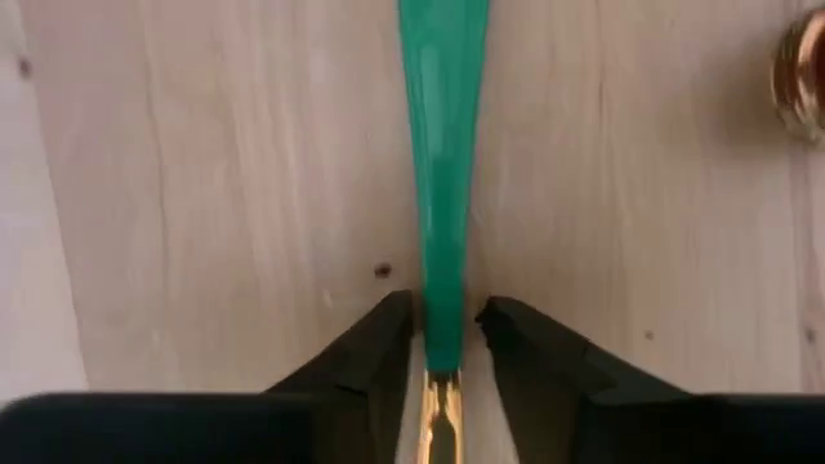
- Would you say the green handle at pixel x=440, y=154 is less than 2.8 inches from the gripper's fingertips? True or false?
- True
